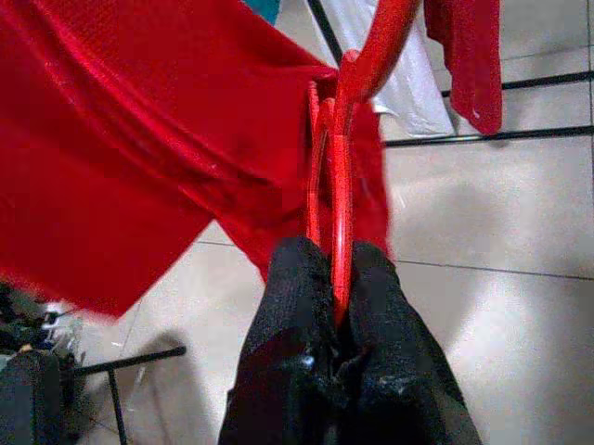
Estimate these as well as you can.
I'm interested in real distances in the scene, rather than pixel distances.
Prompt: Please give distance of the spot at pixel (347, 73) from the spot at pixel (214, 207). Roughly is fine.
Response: 0.10 m

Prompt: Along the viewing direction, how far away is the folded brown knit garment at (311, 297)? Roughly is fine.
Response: folded brown knit garment not found

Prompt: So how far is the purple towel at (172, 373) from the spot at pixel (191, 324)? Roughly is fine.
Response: not visible

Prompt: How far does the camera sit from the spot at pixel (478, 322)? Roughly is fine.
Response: 0.68 m

